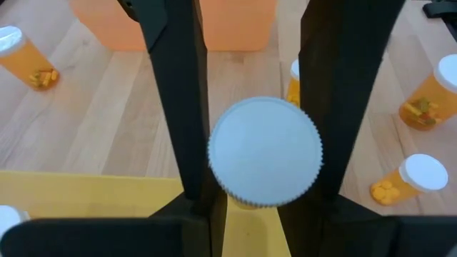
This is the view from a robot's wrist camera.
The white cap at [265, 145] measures 2.5 cm across.
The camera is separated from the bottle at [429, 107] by 21.9 cm.
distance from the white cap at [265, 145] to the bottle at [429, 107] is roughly 25.0 cm
